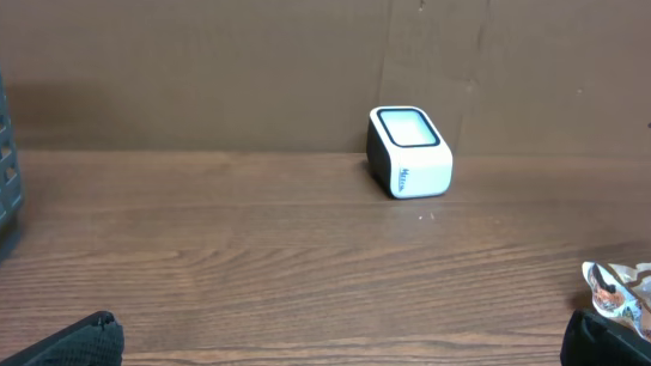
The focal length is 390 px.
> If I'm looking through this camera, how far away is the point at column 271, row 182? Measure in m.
~0.528 meters
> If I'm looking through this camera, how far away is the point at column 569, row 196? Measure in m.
~0.545 meters
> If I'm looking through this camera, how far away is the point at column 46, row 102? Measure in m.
~0.568 meters
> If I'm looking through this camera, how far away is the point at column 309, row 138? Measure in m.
~0.625 meters
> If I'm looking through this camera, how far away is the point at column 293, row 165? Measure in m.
~0.579 meters
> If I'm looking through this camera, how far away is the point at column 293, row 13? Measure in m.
~0.542 meters
